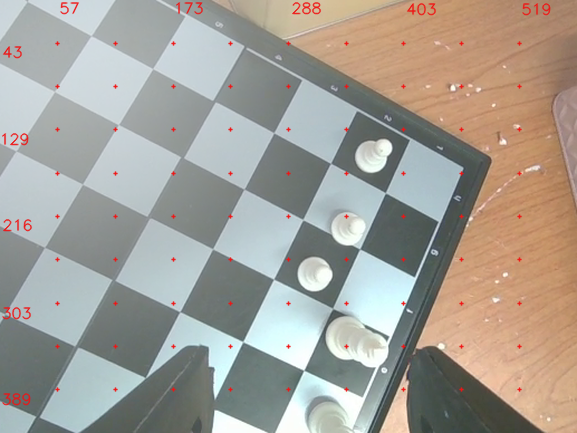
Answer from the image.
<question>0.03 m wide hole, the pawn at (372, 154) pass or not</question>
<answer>yes</answer>
